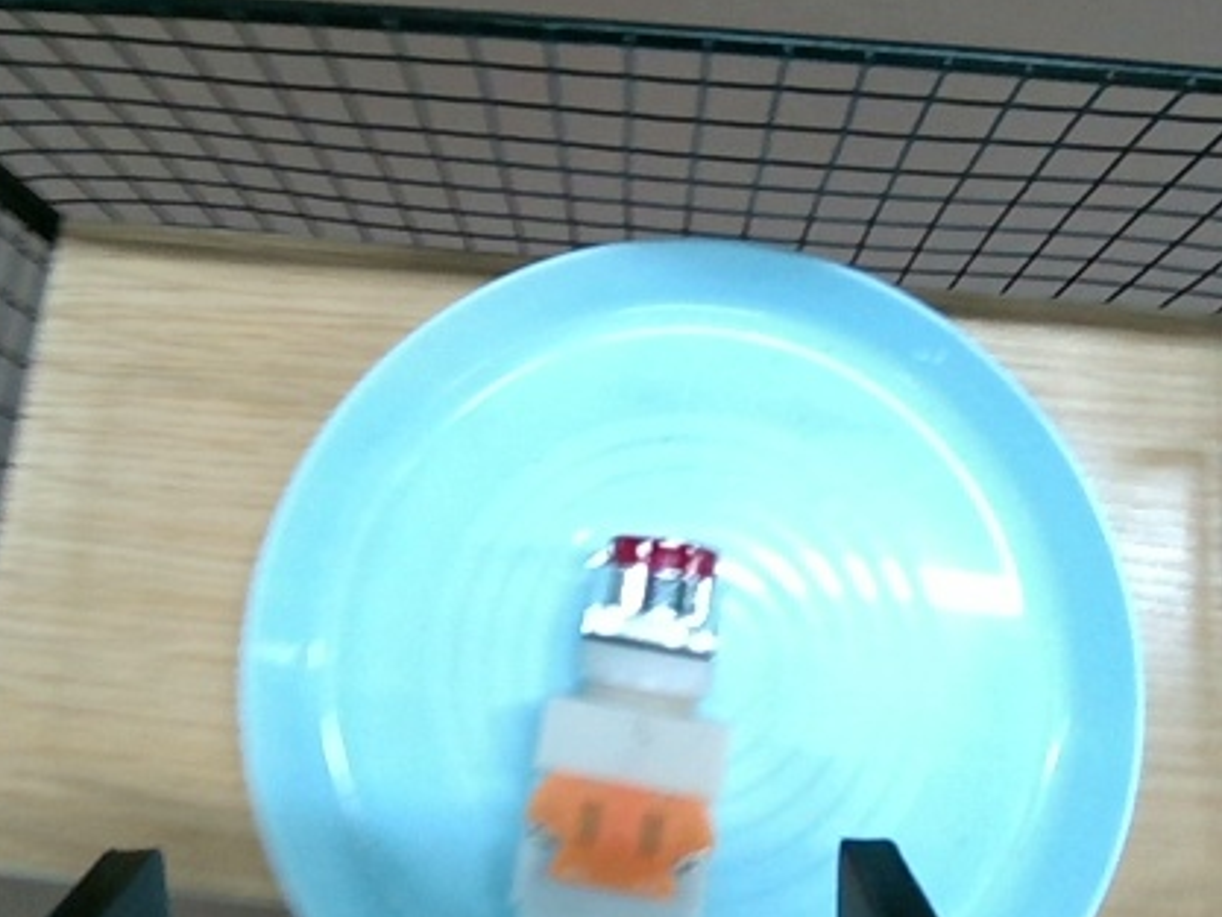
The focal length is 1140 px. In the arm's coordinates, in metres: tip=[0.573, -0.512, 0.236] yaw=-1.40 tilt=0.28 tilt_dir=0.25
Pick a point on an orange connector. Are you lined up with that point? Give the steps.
Orange connector: at (631, 783)
Spot straight below the gripper: (533, 821)
Gap right in the picture ≈ 0.019 m
Gap up in the picture ≈ 0.007 m
Picture right, in the arm's axes = (cos(yaw), sin(yaw)) = (cos(-1.40), sin(-1.40)) = (0.170, -0.985)
Picture up, in the arm's axes = (-sin(yaw), cos(yaw)) = (0.985, 0.170)
Move = gap right · picture right + gap up · picture up = 0.019 · (0.170, -0.985) + 0.007 · (0.985, 0.170) = (0.010, -0.018) m
Target = tip + move = (0.573, -0.512) + (0.010, -0.018) = (0.583, -0.530) m
Length of the move = √(0.010² + (-0.018)²) = 0.021 m
Lined up (within 0.02 m)? 0.021 ≥ 0.02, so no
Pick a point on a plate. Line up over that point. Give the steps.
Plate: at (921, 692)
Spot straight below the gripper: (533, 821)
Gap right in the picture ≈ 0.083 m
Gap up in the picture ≈ 0.021 m
Picture right, in the arm's axes = (cos(yaw), sin(yaw)) = (cos(-1.40), sin(-1.40)) = (0.170, -0.985)
Picture up, in the arm's axes = (-sin(yaw), cos(yaw)) = (0.985, 0.170)
Move = gap right · picture right + gap up · picture up = 0.083 · (0.170, -0.985) + 0.021 · (0.985, 0.170) = (0.035, -0.078) m
Target = tip + move = (0.573, -0.512) + (0.035, -0.078) = (0.608, -0.590) m
Length of the move = √(0.035² + (-0.078)²) = 0.085 m
Lined up to begin with (within 0.02 m)? 0.085 ≥ 0.02, so no
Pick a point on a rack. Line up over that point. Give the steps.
Rack: at (165, 520)
Spot straight below the gripper: (533, 821)
Gap right in the picture ≈ -0.086 m
Gap up in the picture ≈ 0.064 m
Picture right, in the arm's axes = (cos(yaw), sin(yaw)) = (cos(-1.40), sin(-1.40)) = (0.170, -0.985)
Picture up, in the arm's axes = (-sin(yaw), cos(yaw)) = (0.985, 0.170)
Move = gap right · picture right + gap up · picture up = -0.086 · (0.170, -0.985) + 0.064 · (0.985, 0.170) = (0.048, 0.096) m
Target = tip + move = (0.573, -0.512) + (0.048, 0.096) = (0.621, -0.416) m
Length of the move = √(0.048² + 0.096²) = 0.107 m
Lined up to begin with (within 0.02 m)? 0.107 ≥ 0.02, so no
